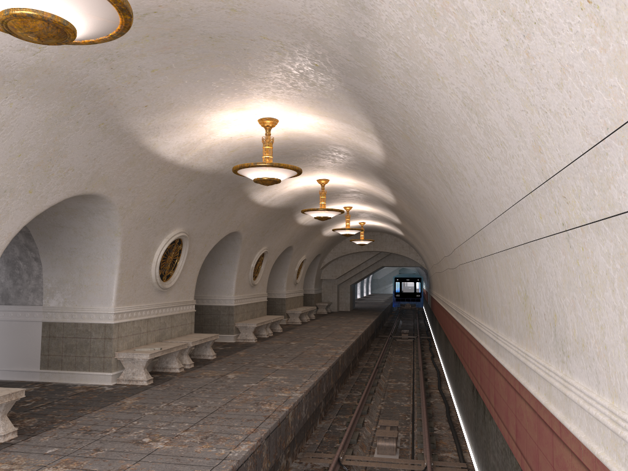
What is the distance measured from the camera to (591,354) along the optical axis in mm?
2426

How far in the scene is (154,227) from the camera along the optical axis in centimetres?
945

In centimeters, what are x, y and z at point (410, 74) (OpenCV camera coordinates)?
(69, -114, 387)

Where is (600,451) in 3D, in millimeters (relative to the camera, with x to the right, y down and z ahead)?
(1222, 921, 2322)

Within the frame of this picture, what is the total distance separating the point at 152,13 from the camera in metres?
4.69

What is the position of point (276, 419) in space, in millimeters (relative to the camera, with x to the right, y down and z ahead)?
(-462, 2257, 6660)

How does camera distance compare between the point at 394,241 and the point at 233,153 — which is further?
the point at 394,241

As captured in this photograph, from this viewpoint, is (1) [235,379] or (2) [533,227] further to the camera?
(1) [235,379]

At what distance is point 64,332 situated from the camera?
8.93 m

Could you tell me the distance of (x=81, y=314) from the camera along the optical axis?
890 centimetres

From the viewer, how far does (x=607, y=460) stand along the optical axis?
221 cm

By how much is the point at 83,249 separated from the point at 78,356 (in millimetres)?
1732

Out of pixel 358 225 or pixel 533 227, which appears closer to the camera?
pixel 533 227

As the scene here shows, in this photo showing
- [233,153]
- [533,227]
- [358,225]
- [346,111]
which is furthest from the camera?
[358,225]

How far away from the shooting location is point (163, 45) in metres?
5.31

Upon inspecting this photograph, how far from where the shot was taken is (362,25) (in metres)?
3.72

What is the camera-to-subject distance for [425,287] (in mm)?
38652

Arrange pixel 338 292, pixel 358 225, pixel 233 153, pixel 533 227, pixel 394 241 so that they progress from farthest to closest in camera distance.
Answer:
pixel 338 292
pixel 394 241
pixel 358 225
pixel 233 153
pixel 533 227

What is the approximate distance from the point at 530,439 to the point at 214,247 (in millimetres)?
11389

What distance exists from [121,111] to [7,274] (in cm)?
458

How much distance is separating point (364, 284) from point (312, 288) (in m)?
29.3

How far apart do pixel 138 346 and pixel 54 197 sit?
3.75m

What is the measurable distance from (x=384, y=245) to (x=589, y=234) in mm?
24487
